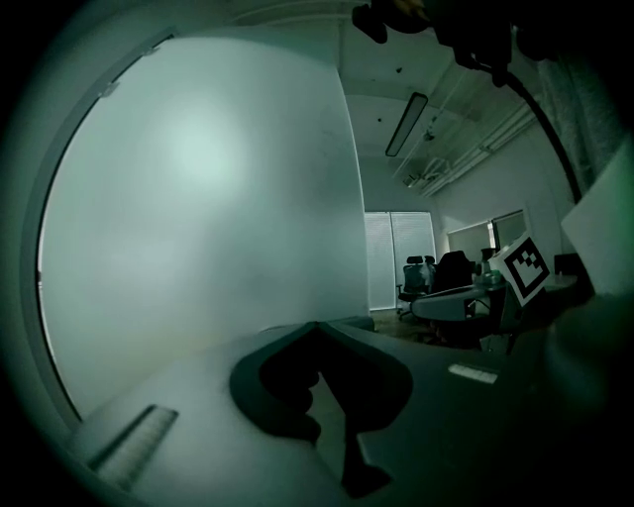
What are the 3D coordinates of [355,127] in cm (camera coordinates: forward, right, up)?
(235.4, 72.7, 237.5)

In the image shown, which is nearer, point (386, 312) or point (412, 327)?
point (412, 327)

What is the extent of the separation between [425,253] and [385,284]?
1.27 metres

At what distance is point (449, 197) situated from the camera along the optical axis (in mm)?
2837

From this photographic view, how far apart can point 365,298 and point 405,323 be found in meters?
2.63

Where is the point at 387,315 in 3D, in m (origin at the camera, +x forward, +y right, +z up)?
(2.648, 1.390, -1.295)

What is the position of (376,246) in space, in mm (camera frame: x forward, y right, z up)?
(3216, 1337, 89)

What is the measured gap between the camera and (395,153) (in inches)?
80.38

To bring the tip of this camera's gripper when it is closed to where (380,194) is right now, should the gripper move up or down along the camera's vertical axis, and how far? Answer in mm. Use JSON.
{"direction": "up", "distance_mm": 1417}

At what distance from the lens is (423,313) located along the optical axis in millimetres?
167

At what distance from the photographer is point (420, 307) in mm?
174

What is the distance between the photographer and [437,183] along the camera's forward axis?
2790 millimetres

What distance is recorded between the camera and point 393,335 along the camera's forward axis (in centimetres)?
185.9

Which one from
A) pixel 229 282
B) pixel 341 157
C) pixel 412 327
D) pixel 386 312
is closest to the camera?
pixel 229 282

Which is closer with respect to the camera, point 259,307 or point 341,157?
point 259,307

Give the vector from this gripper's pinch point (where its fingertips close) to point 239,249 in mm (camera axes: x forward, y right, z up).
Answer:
(90, -121, 55)

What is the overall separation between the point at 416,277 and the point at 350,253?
9.985 ft

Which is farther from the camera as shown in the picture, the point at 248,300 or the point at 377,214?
the point at 377,214

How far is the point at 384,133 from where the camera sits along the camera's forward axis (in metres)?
2.42

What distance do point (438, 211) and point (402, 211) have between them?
3.573 feet

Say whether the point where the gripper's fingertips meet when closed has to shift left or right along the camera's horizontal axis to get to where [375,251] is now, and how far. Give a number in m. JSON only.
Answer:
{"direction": "right", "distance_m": 1.299}

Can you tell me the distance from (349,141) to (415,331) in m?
2.52

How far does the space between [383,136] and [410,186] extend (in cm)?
149.7

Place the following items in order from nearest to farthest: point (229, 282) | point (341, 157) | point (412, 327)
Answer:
point (229, 282), point (341, 157), point (412, 327)

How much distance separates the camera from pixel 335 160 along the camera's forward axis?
0.25 m

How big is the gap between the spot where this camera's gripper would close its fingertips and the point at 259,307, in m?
0.13

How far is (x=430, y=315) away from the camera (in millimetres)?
159
